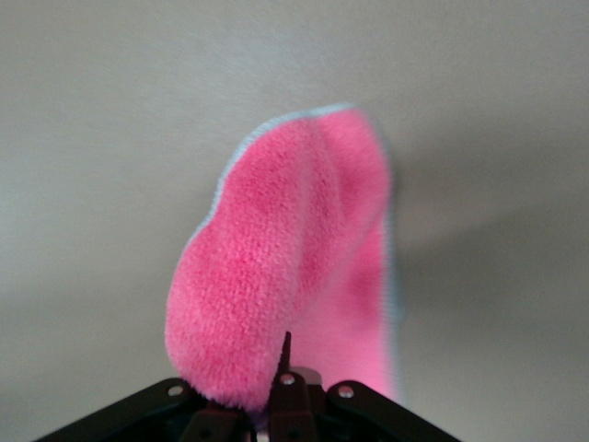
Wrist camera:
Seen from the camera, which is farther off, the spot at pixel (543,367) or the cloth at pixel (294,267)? The spot at pixel (543,367).
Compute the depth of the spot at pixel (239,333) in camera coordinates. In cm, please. 11.6 centimetres.
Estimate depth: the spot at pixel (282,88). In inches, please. 7.8 inches.
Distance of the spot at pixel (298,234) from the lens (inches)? 5.6 inches.
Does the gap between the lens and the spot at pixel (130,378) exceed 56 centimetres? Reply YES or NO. NO.
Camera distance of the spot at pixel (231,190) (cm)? 15.1 centimetres.
